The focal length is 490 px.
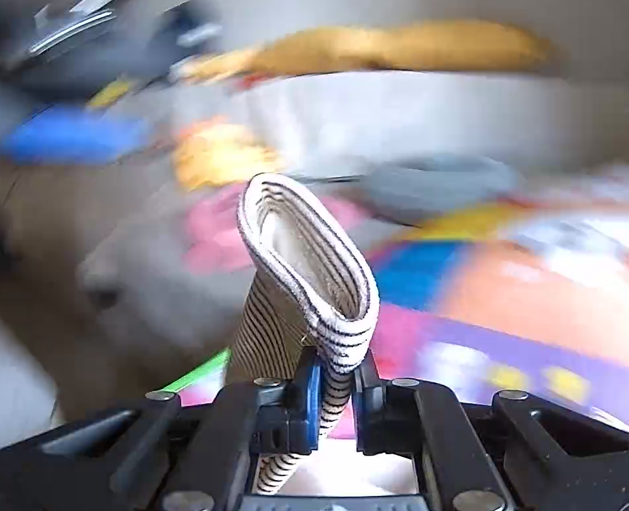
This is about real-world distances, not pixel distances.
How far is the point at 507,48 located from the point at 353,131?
0.443m

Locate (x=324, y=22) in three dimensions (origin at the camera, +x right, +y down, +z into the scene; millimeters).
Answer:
(27, -733, 1434)

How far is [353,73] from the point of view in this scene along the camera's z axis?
117.8cm

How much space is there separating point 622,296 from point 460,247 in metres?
0.162

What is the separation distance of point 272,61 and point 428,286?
111.0 cm

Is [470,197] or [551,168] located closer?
[470,197]

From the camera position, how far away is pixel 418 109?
1.082 m

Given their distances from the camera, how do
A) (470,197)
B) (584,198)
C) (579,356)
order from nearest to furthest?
1. (579,356)
2. (584,198)
3. (470,197)

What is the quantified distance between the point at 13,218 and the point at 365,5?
4.618ft

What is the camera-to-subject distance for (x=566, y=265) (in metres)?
0.355

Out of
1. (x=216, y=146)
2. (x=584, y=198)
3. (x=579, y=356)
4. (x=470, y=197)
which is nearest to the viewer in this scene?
(x=579, y=356)

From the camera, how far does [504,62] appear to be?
3.040ft

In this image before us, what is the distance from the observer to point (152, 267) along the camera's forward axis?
2.948 feet

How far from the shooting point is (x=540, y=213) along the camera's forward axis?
44.0 centimetres

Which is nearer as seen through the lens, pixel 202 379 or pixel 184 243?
pixel 202 379

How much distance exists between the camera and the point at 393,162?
3.699 ft

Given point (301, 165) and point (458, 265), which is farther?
point (301, 165)

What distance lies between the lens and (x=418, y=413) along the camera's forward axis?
86mm

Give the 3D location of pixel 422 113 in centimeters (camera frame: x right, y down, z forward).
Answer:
(24.5, -32.2, 107.4)

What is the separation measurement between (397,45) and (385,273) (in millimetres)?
797

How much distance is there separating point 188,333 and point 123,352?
1.293ft

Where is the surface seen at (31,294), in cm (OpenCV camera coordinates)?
(-105.8, 15.2, 162.3)

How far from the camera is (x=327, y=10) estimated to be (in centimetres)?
141.0
